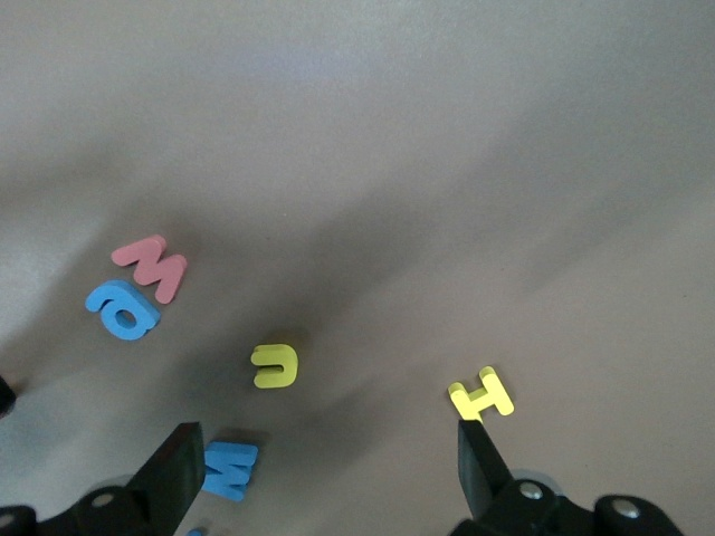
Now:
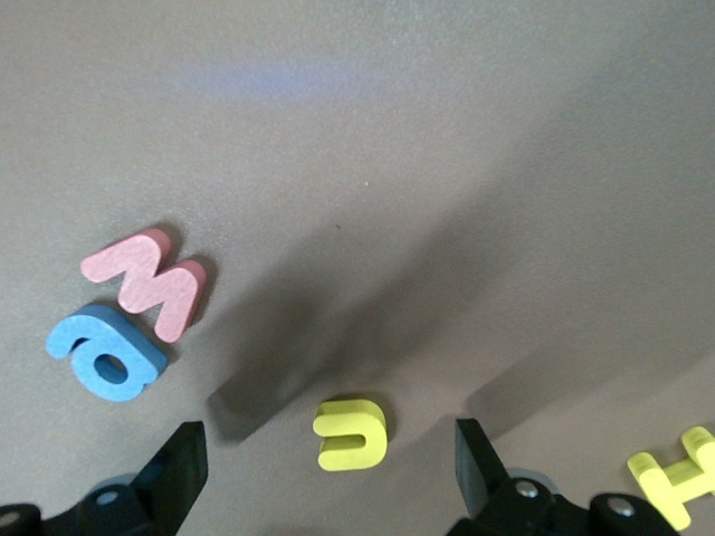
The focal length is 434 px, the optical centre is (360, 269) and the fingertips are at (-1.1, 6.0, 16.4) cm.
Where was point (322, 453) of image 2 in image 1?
[256, 376]
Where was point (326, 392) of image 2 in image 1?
[261, 338]
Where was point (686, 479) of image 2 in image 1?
[479, 397]
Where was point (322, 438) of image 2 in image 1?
[256, 366]
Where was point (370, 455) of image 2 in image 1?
[286, 377]
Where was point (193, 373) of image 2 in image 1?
[178, 323]
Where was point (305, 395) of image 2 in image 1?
[247, 338]
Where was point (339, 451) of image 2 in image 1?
[266, 375]
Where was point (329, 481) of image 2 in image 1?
[260, 395]
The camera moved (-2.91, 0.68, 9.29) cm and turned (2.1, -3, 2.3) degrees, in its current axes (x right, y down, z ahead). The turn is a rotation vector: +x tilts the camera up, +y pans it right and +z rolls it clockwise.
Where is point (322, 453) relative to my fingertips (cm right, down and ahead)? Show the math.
Match in image 1: (256, 376)
Lens distortion: small
Without the rotation = (256, 376) rotated by (-2.1, 3, -2.3) degrees = (284, 395)
Parallax in y = 395 − 453 = -58 px
Pixels from centre = 395 − 269 = 126 px
Depth = (focal length × move down − pixels from centre × move ahead) / parallax = (434 × 0.68 − 126 × 9.29) / (-58) = (295.12 − 1170.54) / (-58) = -875.42 / (-58) = 15.1 cm
Right of the camera = (x − centre x) × depth / focal length = (322 − 360) × 15.1 / 434 = -1.3 cm
Down from the camera = (y − centre y) × depth / focal length = (453 − 269) × 15.1 / 434 = 6.4 cm
From the fingertips = (right, down, depth) − fingertips = (-1.3, 6.4, 15.1) − (-1.1, 6.0, 16.4) = (-0.2, 0.4, -1.3) cm
Is that point where the fingertips would close? yes
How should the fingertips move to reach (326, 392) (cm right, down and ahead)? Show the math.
Match in image 1: (261, 338)
Lens distortion: small
Without the rotation = (261, 338) rotated by (-2.1, 3, -2.3) degrees = (287, 357)
Parallax in x = 287 − 326 = -39 px
Pixels from centre = 287 − 360 = -73 px
Depth = (focal length × move right − pixels from centre × move ahead) / parallax = (434 × (-2.91) − (-73) × 9.29) / (-39) = (-1262.94 − (-678.17)) / (-39) = -584.77 / (-39) = 15.0 cm
Right of the camera = (x − centre x) × depth / focal length = (326 − 360) × 15.0 / 434 = -1.2 cm
Down from the camera = (y − centre y) × depth / focal length = (392 − 269) × 15.0 / 434 = 4.3 cm
From the fingertips = (right, down, depth) − fingertips = (-1.2, 4.3, 15.0) − (-1.1, 6.0, 16.4) = (-0.1, -1.7, -1.4) cm
Is that point where the fingertips would close? no
